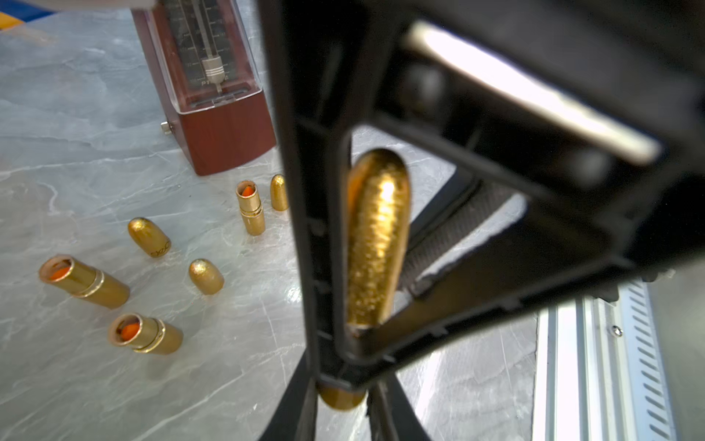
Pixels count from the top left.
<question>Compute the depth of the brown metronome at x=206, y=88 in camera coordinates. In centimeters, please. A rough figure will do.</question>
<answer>Estimated at 21 cm.</answer>
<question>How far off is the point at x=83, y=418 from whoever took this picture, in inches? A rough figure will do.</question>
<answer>Looks like 6 in.</answer>
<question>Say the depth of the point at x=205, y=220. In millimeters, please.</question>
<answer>About 236 mm from the camera.</answer>
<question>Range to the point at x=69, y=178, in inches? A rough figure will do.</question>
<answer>Maybe 9 in.</answer>
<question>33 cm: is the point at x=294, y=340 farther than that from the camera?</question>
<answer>no</answer>
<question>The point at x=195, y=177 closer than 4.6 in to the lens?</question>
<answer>no</answer>
